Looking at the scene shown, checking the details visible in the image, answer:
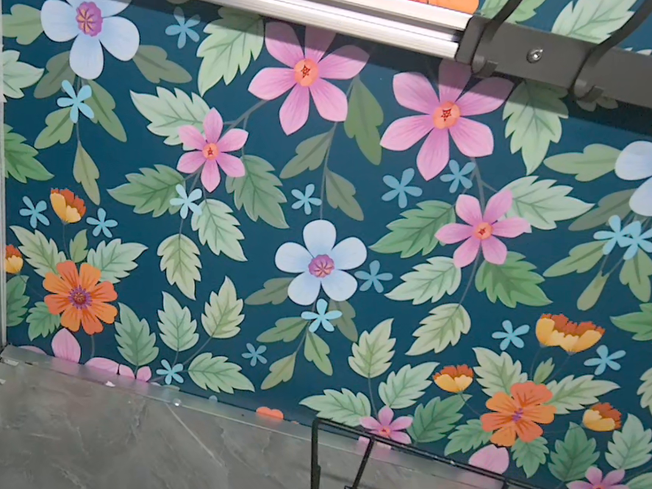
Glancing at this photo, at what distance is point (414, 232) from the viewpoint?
501 mm

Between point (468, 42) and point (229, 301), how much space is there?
0.30 metres

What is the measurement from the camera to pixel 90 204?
18.26 inches

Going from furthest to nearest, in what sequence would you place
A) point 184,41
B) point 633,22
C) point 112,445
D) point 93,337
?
point 93,337 → point 112,445 → point 184,41 → point 633,22

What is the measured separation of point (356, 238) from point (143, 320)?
24.6 centimetres

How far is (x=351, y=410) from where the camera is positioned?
0.58 metres

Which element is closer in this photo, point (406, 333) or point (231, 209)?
point (231, 209)

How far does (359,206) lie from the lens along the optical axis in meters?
0.49

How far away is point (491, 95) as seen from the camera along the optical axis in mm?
455

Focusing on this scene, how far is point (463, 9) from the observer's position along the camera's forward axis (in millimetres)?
420

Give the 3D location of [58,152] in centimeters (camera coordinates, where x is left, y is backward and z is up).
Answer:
(26.2, -44.1, 8.6)

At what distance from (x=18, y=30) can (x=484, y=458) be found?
2.119 ft

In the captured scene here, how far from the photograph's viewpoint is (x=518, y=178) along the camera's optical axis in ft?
1.60

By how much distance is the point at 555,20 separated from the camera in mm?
430

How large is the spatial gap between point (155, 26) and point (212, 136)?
99mm

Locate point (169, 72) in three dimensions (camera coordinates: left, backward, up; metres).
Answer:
(0.140, -0.421, 0.142)

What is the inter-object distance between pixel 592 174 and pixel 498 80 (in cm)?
11.7

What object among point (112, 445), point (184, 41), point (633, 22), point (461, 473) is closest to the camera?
point (633, 22)

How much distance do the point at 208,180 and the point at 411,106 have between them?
189 mm

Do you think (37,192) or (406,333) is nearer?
(37,192)

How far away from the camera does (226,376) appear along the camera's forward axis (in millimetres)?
555

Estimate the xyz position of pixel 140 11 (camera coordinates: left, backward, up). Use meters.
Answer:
(0.159, -0.400, 0.186)
